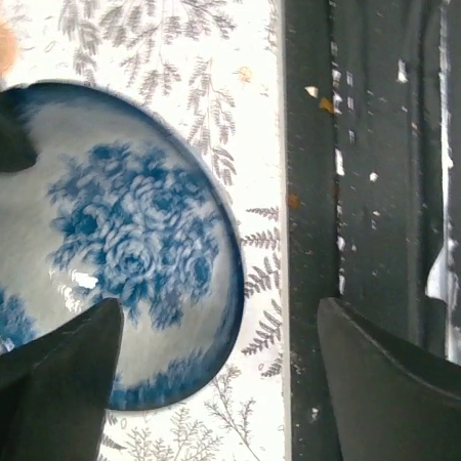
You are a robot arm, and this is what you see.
Q: Is the blue-and-white bowl seen at x=75, y=232 to the gripper's left or to its right?
(A) right
(B) left
A: B
Q: In the approach direction, what's the distance between the fingertips and the blue-and-white bowl seen at x=75, y=232?
(A) 7mm
(B) 13mm
(C) 25mm
(D) 46mm
A: D
